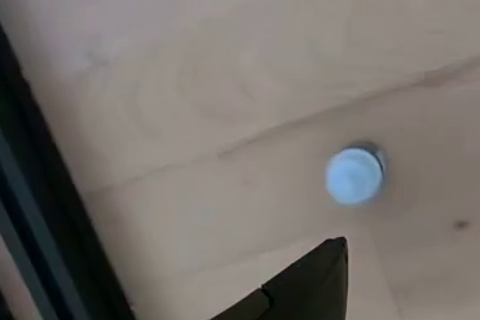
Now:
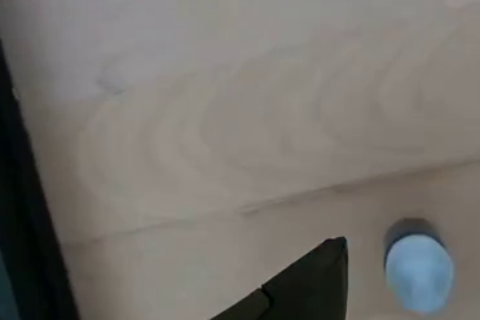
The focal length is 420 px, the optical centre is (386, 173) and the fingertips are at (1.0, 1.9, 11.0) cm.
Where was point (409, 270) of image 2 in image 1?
[339, 173]
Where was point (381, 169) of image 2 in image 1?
[327, 102]
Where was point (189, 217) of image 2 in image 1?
[179, 161]
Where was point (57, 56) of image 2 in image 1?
[51, 38]
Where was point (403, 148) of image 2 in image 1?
[343, 82]
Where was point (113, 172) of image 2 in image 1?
[112, 131]
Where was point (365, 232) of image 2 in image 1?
[321, 158]
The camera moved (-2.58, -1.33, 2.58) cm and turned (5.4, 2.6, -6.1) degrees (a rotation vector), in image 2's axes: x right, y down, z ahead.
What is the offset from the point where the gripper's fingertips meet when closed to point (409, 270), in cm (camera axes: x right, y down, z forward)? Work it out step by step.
Same point in image 1: (339, 173)
Lens distortion: small
With the camera's turn undone = (339, 173) rotated by (-5.4, -2.6, 6.1) degrees = (318, 207)
Shift in x = 318 − 409 = -91 px
Pixels from centre = 318 − 386 = -68 px
Depth = (focal length × move right − pixels from centre × move ahead) ÷ shift = (420 × (-2.58) − (-68) × 2.58) ÷ (-91) = (-1083.6 − (-175.44)) ÷ (-91) = -908.16 ÷ (-91) = 10.0 cm
Right of the camera = (x − centre x) × depth ÷ focal length = (409 − 386) × 10.0 ÷ 420 = 0.5 cm
Down from the camera = (y − centre y) × depth ÷ focal length = (270 − 173) × 10.0 ÷ 420 = 2.3 cm
Offset = (right, down, depth) − fingertips = (0.5, 2.3, 10.0) − (1.0, 1.9, 11.0) = (-0.5, 0.4, -1.0) cm
Between the fingers? yes
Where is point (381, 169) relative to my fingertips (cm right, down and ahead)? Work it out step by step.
Same point in image 1: (327, 102)
Lens distortion: small
With the camera's turn undone = (327, 102) rotated by (-5.4, -2.6, 6.1) degrees = (314, 135)
Shift in x = 314 − 381 = -67 px
Pixels from centre = 314 − 386 = -72 px
Depth = (focal length × move right − pixels from centre × move ahead) ÷ shift = (420 × (-2.58) − (-72) × 2.58) ÷ (-67) = (-1083.6 − (-185.76)) ÷ (-67) = -897.84 ÷ (-67) = 13.4 cm
Right of the camera = (x − centre x) × depth ÷ focal length = (381 − 386) × 13.4 ÷ 420 = -0.2 cm
Down from the camera = (y − centre y) × depth ÷ focal length = (169 − 173) × 13.4 ÷ 420 = -0.1 cm
Offset = (right, down, depth) − fingertips = (-0.2, -0.1, 13.4) − (1.0, 1.9, 11.0) = (-1.2, -2.0, 2.4) cm
Between the fingers? no
